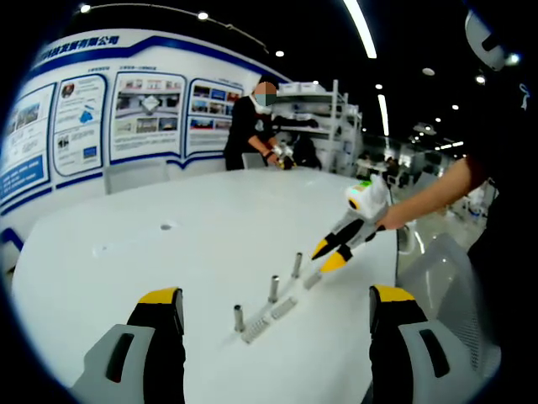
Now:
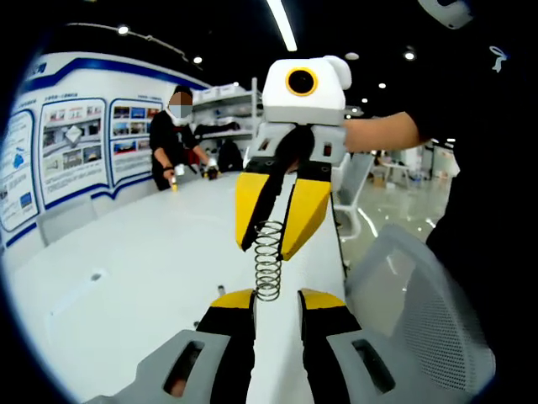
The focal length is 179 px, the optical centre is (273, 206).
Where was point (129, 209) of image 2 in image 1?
[203, 179]
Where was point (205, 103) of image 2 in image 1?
[285, 97]
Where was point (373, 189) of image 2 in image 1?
[433, 215]
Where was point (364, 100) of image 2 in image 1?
[437, 119]
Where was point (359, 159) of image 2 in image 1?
[425, 179]
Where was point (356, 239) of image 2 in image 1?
[407, 255]
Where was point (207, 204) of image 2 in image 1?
[282, 189]
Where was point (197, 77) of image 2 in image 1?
[278, 70]
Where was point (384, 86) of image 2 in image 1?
[457, 108]
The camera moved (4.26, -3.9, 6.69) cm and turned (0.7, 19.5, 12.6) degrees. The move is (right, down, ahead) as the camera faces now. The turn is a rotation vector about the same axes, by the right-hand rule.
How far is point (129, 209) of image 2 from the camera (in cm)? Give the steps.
Same point in image 1: (203, 179)
Lens distortion: too large to triangulate
Depth by eye ≈ 76.9 cm
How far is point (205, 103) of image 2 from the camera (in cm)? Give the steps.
Same point in image 1: (285, 97)
Lens distortion: too large to triangulate
Depth by eye ≈ 237.4 cm
